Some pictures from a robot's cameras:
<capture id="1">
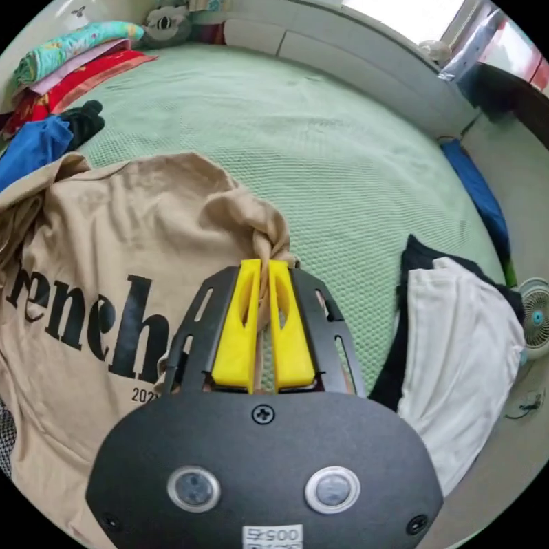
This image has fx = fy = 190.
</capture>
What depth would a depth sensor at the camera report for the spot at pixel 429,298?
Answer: 192 millimeters
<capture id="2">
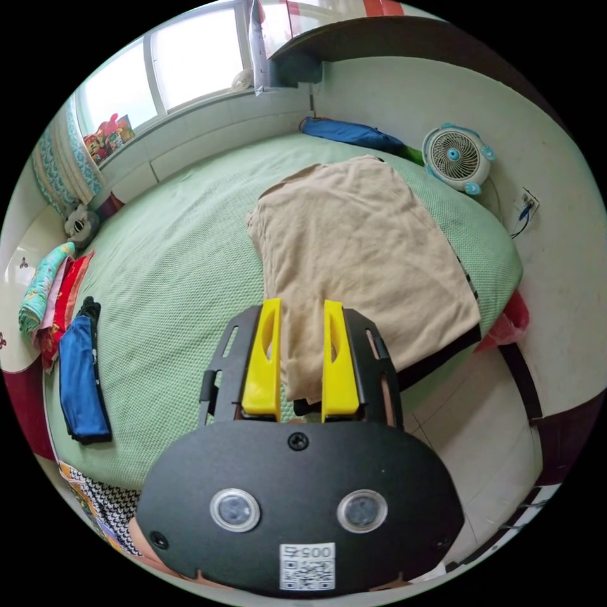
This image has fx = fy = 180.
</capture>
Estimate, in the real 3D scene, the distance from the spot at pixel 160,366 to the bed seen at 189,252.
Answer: 293 millimeters
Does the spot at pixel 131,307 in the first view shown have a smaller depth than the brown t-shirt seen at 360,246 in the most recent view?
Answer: yes
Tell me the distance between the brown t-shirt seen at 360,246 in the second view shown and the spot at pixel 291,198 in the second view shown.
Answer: 152 millimeters
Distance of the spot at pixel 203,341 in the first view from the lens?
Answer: 70 millimeters
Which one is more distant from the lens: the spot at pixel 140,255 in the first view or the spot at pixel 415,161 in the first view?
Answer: the spot at pixel 415,161 in the first view
